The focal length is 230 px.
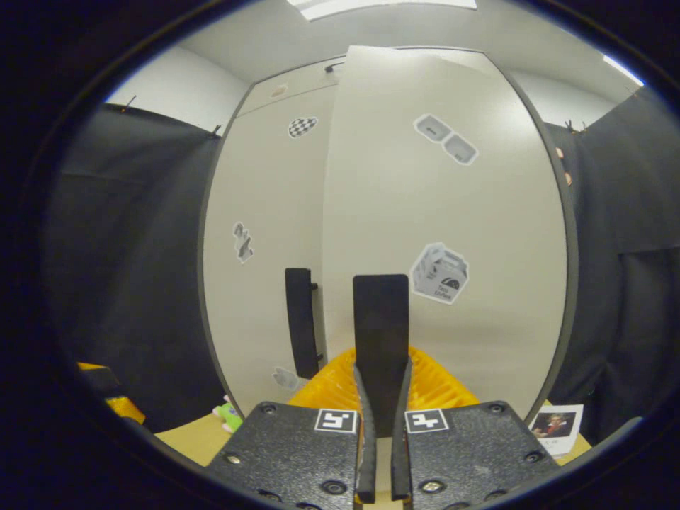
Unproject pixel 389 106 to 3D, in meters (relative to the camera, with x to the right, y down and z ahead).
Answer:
(0.044, -0.181, 0.190)

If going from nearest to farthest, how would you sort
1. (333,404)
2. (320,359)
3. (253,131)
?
1. (333,404)
2. (320,359)
3. (253,131)

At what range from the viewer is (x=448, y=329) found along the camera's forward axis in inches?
6.54

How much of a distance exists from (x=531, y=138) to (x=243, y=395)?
61.4 cm

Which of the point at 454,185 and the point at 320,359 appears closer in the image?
the point at 454,185

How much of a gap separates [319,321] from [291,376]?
0.114m

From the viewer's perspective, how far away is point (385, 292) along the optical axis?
0.117 meters

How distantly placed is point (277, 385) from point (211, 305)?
0.178 m

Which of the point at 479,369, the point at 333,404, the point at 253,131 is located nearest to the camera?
the point at 333,404

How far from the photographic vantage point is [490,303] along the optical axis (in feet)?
0.514

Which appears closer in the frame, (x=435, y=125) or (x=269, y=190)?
(x=435, y=125)

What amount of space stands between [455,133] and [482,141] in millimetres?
28

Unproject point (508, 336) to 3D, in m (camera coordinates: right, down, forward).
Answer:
(0.147, 0.084, 0.149)

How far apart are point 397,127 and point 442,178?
3.00 inches

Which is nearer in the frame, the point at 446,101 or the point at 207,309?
the point at 446,101

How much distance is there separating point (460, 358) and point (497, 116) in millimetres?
288

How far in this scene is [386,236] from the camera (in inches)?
7.23

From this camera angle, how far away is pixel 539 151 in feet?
0.480

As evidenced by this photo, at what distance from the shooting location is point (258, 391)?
0.983ft

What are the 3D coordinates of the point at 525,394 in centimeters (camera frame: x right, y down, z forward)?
(19.0, 17.5, 13.7)

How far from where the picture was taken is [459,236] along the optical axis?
0.548 feet

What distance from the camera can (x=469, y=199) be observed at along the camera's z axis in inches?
6.52

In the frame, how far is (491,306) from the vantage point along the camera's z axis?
0.156 meters
